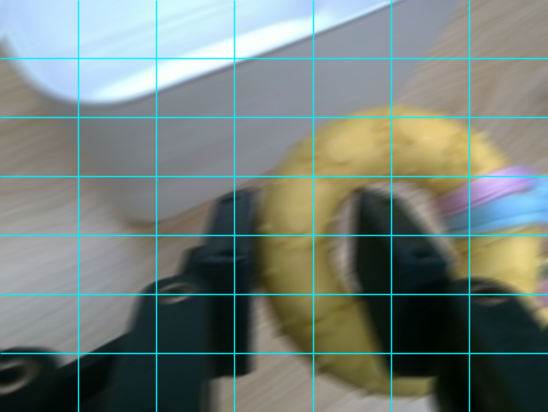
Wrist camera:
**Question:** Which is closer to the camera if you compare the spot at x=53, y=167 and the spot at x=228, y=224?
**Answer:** the spot at x=228, y=224

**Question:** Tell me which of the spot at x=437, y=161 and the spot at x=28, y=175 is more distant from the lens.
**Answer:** the spot at x=28, y=175

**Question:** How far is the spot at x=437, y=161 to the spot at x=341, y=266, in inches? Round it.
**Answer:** 8 inches

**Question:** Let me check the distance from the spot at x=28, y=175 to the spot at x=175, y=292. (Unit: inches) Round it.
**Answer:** 11 inches

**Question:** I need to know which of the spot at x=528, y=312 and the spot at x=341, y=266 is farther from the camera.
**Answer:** the spot at x=341, y=266

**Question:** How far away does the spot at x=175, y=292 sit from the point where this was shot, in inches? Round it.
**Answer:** 3 inches

